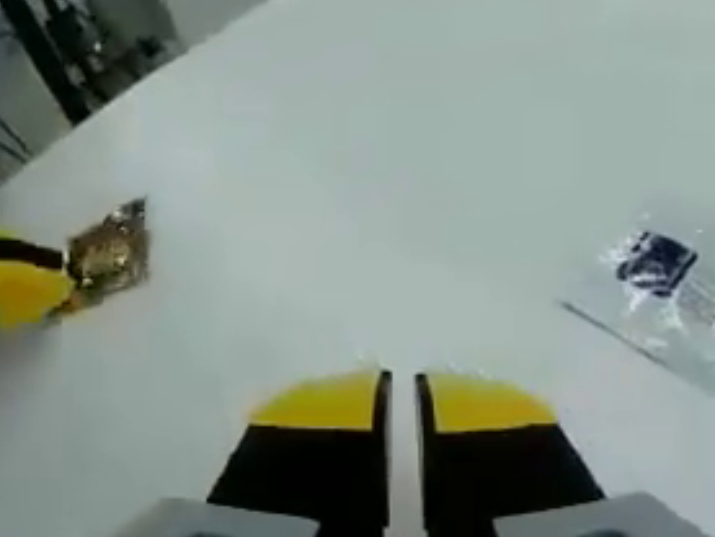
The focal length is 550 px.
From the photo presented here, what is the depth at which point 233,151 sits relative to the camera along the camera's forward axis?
29.7cm

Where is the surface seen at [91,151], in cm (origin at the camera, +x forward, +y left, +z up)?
(36.0, 19.6, 7.6)

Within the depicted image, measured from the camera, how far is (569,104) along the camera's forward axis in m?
0.236

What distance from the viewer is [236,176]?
28.0cm

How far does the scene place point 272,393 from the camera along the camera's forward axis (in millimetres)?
188

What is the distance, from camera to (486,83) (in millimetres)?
267

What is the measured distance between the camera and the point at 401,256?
21.0cm

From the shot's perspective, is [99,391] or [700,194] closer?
[700,194]

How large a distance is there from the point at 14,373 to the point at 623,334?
0.867 feet

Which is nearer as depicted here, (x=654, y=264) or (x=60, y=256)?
(x=654, y=264)

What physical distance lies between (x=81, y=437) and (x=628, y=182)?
241mm

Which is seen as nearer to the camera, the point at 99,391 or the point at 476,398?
the point at 476,398

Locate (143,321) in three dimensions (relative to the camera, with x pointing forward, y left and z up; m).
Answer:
(0.229, 0.094, -0.027)

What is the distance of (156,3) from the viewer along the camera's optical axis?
1.674 metres

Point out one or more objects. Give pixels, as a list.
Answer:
- clear sachet (685,287)

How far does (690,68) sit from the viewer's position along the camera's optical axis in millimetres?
222

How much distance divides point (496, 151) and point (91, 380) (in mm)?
205

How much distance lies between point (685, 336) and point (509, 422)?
9.3 cm
